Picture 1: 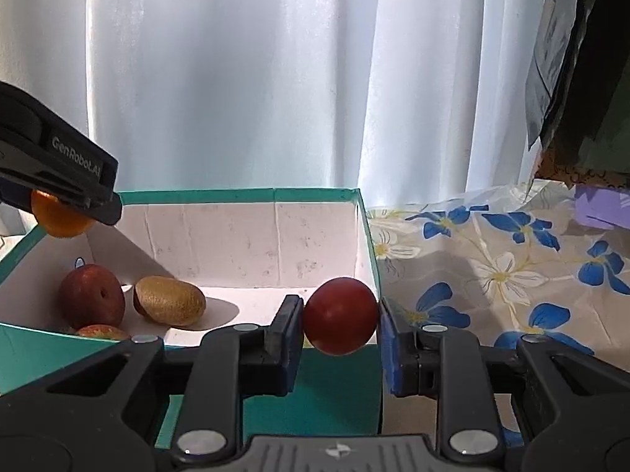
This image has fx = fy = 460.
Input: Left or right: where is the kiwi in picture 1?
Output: left
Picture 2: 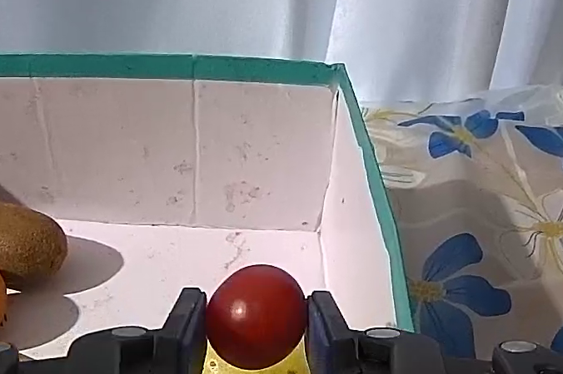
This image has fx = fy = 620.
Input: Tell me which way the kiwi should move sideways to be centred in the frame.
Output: right
